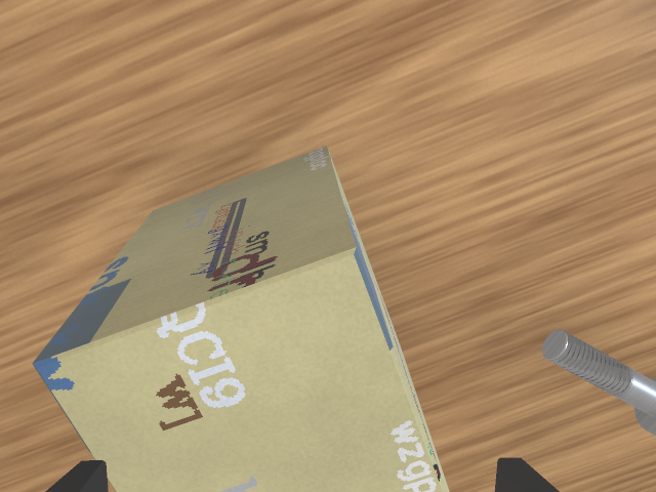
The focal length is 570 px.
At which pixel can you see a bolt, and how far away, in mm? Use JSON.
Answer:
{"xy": [604, 374], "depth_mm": 198}

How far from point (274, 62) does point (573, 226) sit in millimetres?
113

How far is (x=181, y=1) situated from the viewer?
0.164m

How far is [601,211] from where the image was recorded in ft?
0.637

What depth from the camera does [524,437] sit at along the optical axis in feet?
0.741

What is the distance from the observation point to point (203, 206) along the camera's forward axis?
164 mm

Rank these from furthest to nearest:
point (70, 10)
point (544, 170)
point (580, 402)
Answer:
1. point (580, 402)
2. point (544, 170)
3. point (70, 10)

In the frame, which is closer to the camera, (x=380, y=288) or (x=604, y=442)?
(x=380, y=288)

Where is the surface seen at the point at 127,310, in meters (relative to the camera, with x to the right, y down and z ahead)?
(-0.037, 0.012, 0.107)

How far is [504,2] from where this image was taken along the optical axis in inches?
6.66

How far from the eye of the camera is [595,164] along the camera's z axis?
188 millimetres

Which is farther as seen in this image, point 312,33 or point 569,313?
point 569,313

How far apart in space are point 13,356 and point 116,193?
2.85 inches

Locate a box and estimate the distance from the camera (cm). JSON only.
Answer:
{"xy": [244, 350], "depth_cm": 10.0}

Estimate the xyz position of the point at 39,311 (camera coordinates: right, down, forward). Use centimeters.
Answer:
(-9.8, 2.2, 19.5)

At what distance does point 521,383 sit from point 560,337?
1.16 inches

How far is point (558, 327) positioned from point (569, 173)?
0.057m

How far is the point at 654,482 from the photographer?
238mm

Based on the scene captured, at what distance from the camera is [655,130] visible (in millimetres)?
185
